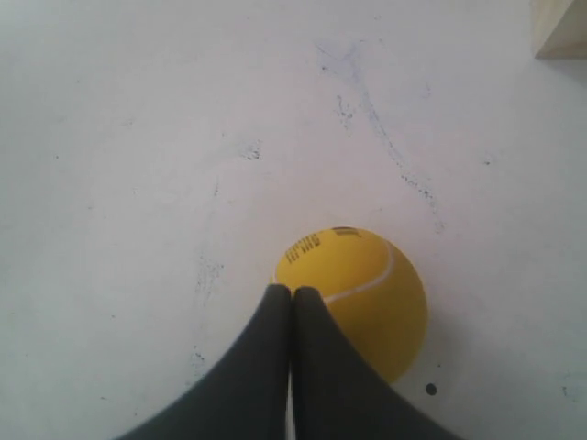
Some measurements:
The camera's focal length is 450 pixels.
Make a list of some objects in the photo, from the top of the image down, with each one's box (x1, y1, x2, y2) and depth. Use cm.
wooden block: [532, 0, 587, 59]; 19.4 cm
yellow tennis ball: [271, 227, 427, 382]; 14.4 cm

